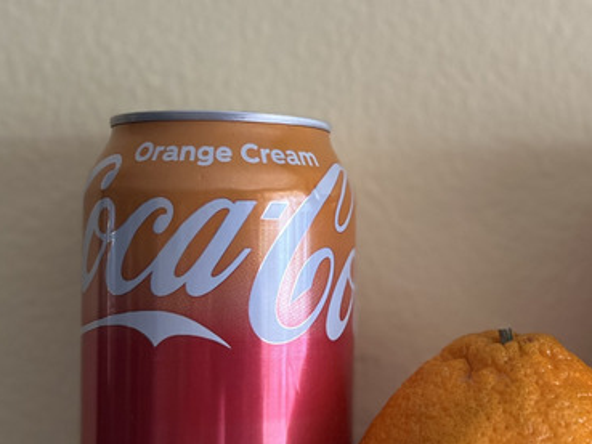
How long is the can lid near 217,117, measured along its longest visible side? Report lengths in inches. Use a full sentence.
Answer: The object referred to as the can lid near 217,117 is roughly 2 inches long.
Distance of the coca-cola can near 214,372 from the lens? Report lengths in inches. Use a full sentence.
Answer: The coca-cola can near 214,372 is at a depth of 15 inches.
